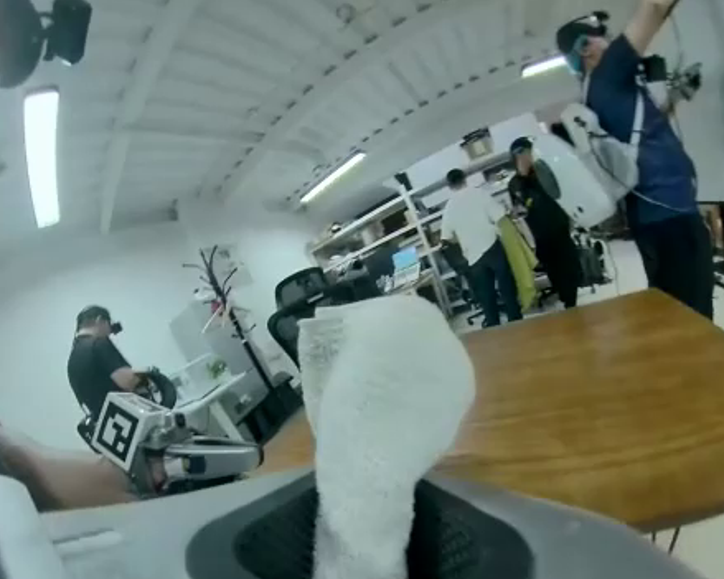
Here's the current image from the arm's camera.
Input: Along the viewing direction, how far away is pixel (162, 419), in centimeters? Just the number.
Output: 21.7
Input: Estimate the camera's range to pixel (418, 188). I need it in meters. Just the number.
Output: 3.399
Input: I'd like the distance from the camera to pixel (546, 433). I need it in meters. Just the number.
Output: 0.250
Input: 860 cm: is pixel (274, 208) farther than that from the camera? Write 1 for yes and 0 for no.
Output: 0
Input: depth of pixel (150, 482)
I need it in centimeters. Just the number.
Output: 15.4
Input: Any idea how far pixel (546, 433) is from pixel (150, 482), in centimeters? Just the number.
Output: 47.7
